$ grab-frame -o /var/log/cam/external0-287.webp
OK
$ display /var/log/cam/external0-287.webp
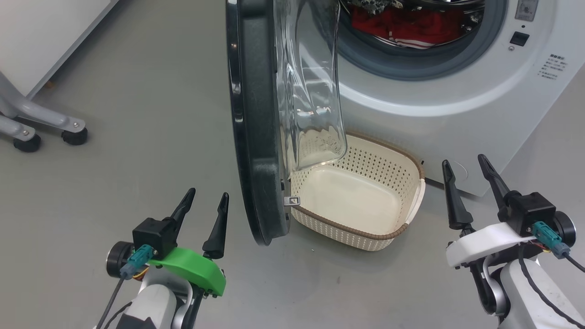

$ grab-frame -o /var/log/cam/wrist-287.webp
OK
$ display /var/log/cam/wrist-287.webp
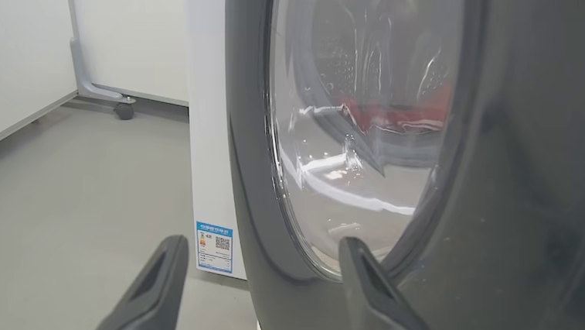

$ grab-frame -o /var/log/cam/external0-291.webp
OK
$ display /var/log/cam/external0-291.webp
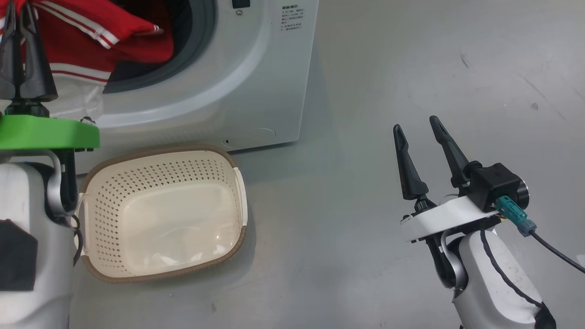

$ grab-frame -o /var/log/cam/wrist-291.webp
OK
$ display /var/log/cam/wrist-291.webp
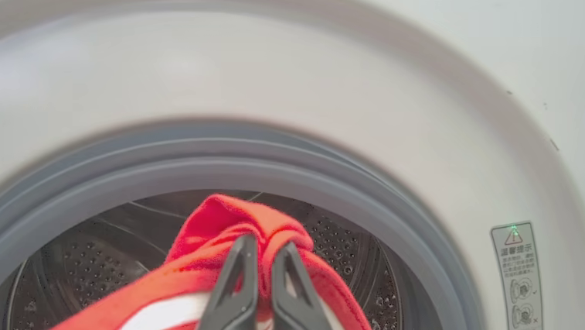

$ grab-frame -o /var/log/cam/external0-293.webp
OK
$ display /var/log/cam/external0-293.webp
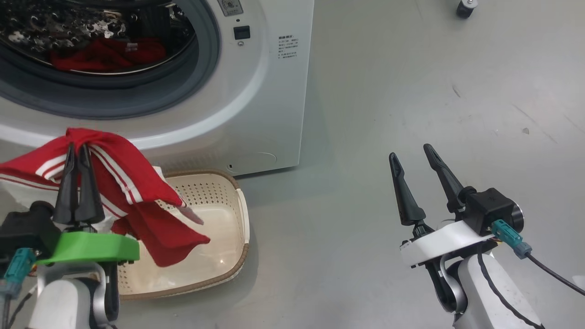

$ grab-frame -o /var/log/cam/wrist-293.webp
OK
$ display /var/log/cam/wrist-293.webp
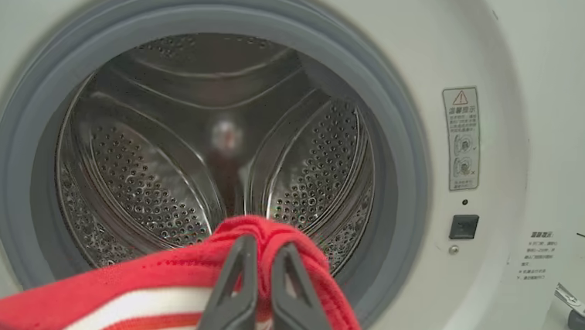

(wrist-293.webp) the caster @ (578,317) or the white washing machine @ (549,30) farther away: caster
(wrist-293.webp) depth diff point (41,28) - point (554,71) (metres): -0.04
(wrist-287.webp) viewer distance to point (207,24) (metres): 0.43
